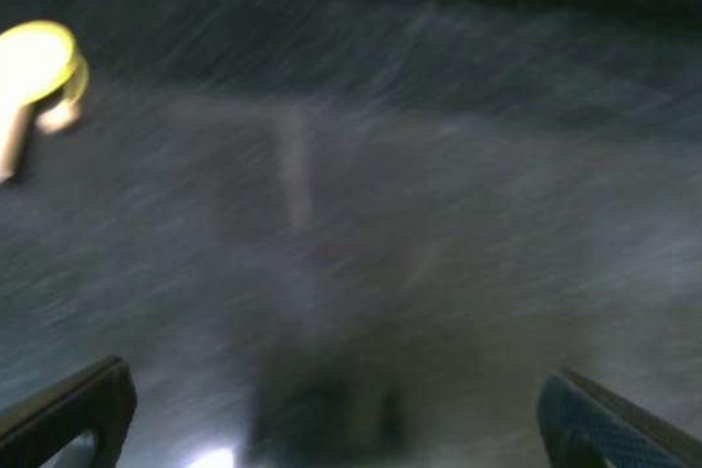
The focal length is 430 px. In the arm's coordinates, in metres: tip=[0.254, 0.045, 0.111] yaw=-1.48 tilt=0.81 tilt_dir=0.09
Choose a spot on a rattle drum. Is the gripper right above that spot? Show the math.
Rattle drum: at (12, 84)
Where the gripper would land: (336, 372)
Error right in the picture ≈ -0.189 m
Error up in the picture ≈ 0.153 m
Picture right, in the arm's axes = (cos(yaw), sin(yaw)) = (cos(-1.48), sin(-1.48)) = (0.091, -0.996)
Picture up, in the arm's axes = (-sin(yaw), cos(yaw)) = (0.996, 0.091)
Move = error right * picture right + error up * picture up = -0.189 * (0.091, -0.996) + 0.153 * (0.996, 0.091) = (0.135, 0.202) m
Goal = tip + move = (0.254, 0.045) + (0.135, 0.202) = (0.389, 0.247) m
Length of the move = sqrt(0.135^2 + 0.202^2) = 0.243 m
Lined up (within 0.02 m)? 0.243 >= 0.02, so no
